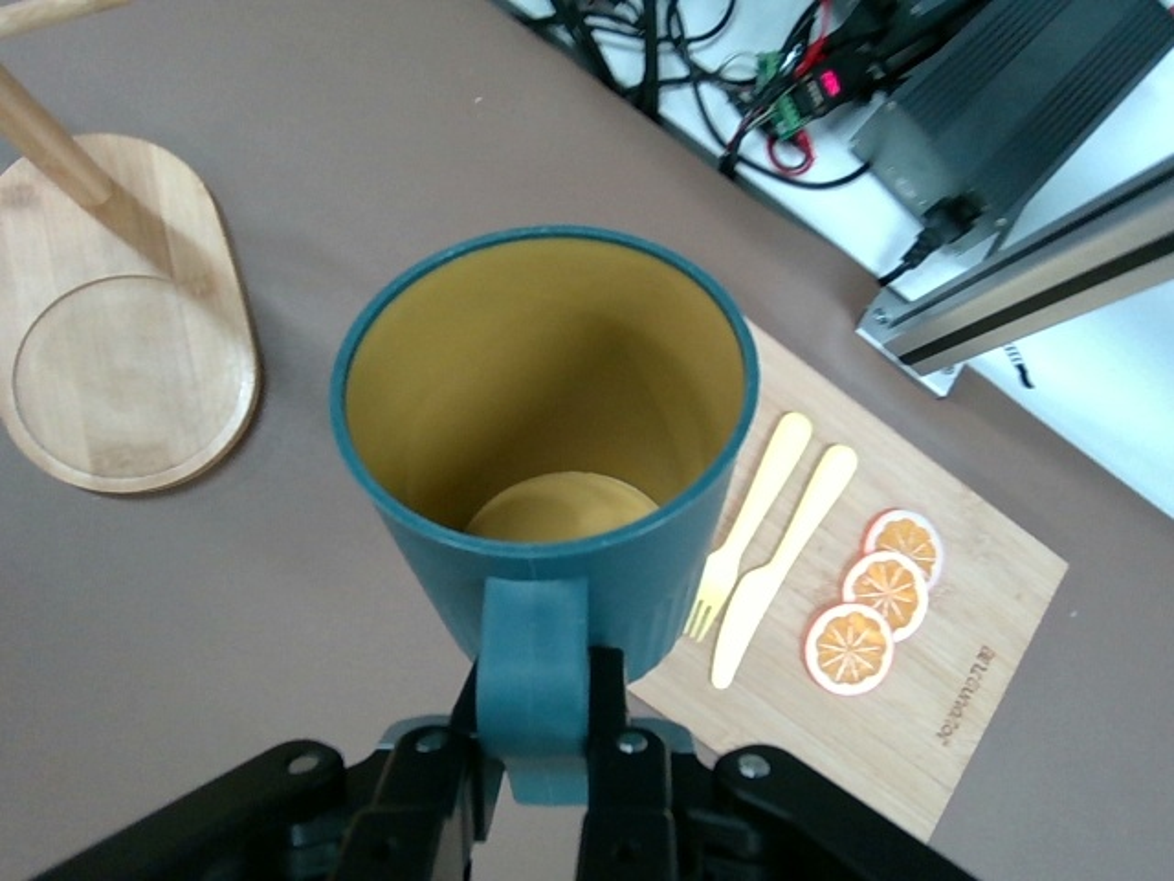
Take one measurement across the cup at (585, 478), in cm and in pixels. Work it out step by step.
True size ≈ 11.1 cm
Edges: (472, 241), (668, 650)
Apparent size = √((668 - 472)² + (650 - 241)²) = 454 px
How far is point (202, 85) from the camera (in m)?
0.45
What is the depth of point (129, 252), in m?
0.41
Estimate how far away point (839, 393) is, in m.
0.47
